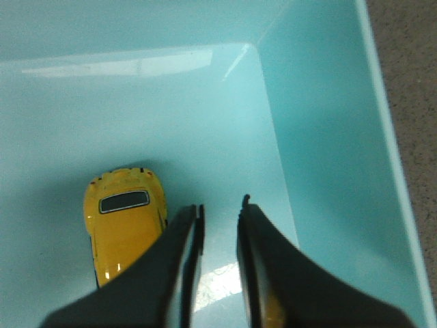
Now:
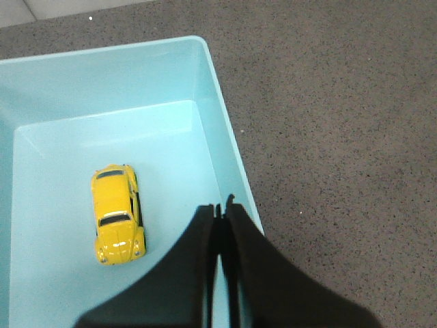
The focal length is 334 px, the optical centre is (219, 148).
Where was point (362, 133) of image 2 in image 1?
out of view
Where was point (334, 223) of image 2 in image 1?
out of view
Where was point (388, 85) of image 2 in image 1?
out of view
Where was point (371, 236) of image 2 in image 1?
out of view
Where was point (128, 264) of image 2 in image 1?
out of view
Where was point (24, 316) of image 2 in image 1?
out of view
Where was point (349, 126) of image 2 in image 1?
out of view
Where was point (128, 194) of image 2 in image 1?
hidden
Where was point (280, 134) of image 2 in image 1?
hidden
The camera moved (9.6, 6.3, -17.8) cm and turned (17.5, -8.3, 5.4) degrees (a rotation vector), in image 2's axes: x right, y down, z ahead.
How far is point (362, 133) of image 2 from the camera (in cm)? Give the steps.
Match in image 1: out of view, so can't triangulate
Depth ≈ 43.8 cm
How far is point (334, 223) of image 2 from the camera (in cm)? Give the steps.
Match in image 1: out of view, so can't triangulate
Depth ≈ 37.9 cm
